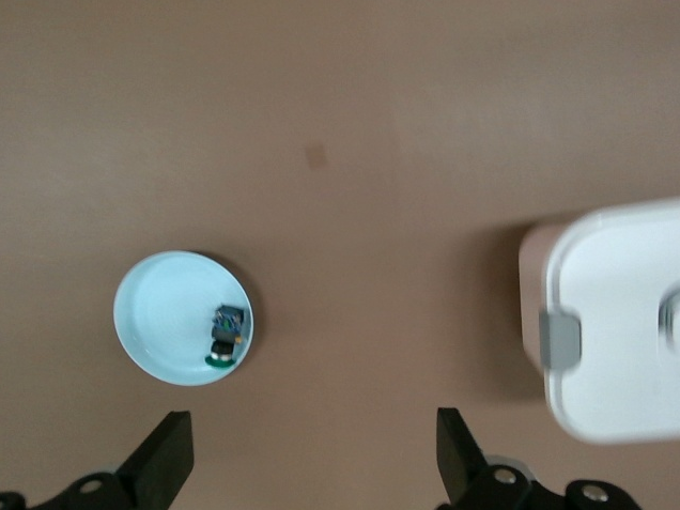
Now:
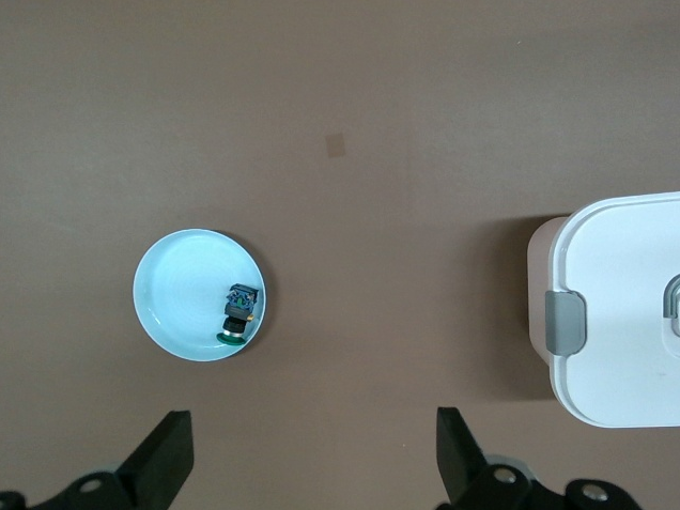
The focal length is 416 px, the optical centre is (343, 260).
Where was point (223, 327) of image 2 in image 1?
[211, 350]
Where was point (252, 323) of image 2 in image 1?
[241, 344]
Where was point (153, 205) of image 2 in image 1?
[127, 228]
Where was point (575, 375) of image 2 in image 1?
[571, 390]
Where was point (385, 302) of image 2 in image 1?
[376, 314]
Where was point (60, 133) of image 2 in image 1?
[19, 155]
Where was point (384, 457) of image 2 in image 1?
[382, 464]
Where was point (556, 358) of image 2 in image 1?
[551, 374]
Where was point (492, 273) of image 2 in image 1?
[483, 279]
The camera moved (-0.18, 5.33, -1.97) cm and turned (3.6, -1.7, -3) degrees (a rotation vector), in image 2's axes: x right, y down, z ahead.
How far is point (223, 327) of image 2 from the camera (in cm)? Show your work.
Same point in image 1: (211, 350)
Lens distortion: small
With the camera's turn undone = (211, 350) rotated by (-3.6, 1.7, 3) degrees = (217, 370)
Shift in y = 370 - 327 = 43 px
Pixels from centre = 370 - 260 = 110 px
Depth = (focal length * move down - pixels from centre * move ahead) / shift = (416 * 5.33 - 110 * (-1.97)) / 43 = (2217.28 - (-216.7)) / 43 = 2433.98 / 43 = 56.6 cm
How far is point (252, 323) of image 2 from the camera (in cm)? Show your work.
Same point in image 1: (241, 344)
Lens distortion: small
With the camera's turn undone = (241, 344) rotated by (-3.6, 1.7, 3) degrees = (248, 366)
Shift in y = 366 - 323 = 43 px
Pixels from centre = 366 - 260 = 106 px
Depth = (focal length * move down - pixels from centre * move ahead) / shift = (416 * 5.33 - 106 * (-1.97)) / 43 = (2217.28 - (-208.82)) / 43 = 2426.1 / 43 = 56.4 cm
